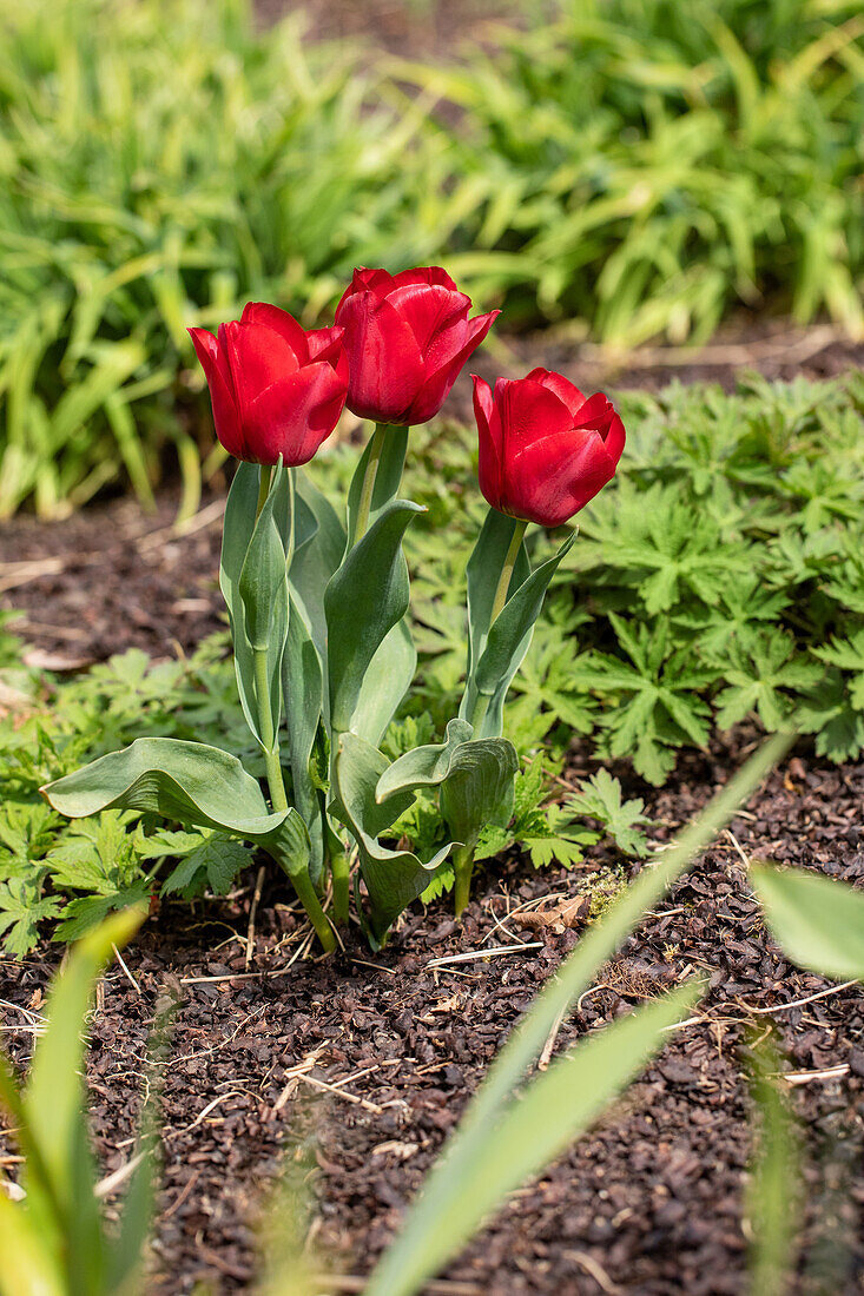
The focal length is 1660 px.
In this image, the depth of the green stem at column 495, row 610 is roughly 742 millimeters.
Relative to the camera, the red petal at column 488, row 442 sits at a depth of 684 millimeters.
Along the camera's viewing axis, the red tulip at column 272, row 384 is 648 millimeters out.
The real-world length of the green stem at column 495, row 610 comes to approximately 176 millimeters.
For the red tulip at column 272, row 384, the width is 57 millimeters.
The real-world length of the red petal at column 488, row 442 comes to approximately 53 millimeters.
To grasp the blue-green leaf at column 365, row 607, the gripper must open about 33 millimeters.
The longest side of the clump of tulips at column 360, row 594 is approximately 289 millimeters.
